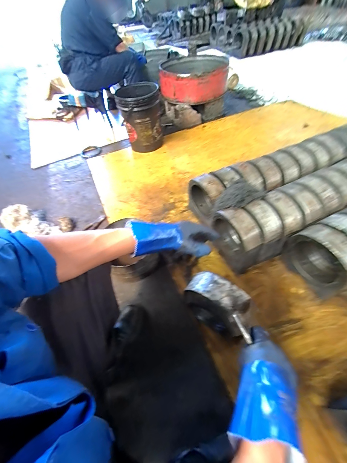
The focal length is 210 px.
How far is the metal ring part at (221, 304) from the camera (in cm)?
66.7
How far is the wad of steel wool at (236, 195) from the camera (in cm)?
86.0
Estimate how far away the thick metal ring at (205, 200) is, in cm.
101.2
